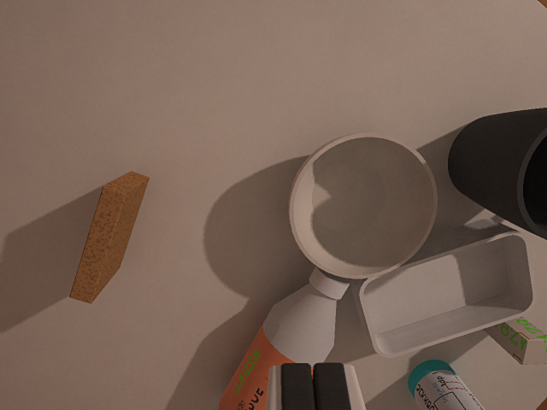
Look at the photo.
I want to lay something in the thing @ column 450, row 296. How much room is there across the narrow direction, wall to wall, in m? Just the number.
0.074
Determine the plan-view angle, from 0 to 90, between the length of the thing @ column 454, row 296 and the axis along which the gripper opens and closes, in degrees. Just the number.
17
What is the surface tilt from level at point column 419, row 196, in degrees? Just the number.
73
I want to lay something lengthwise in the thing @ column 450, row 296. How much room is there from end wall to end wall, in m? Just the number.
0.138
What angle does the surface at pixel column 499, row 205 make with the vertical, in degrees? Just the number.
3
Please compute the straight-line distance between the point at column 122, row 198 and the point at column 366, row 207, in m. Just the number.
0.191
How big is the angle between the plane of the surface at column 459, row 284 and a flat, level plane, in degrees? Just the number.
0
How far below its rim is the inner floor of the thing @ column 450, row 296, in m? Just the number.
0.031
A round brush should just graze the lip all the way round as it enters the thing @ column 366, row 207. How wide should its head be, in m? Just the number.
0.104
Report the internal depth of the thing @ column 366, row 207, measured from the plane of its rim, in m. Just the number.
0.041
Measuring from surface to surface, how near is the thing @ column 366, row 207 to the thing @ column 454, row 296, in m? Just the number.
0.005
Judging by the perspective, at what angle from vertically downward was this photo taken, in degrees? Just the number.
15
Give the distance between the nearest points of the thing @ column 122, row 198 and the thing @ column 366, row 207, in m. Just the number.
0.109
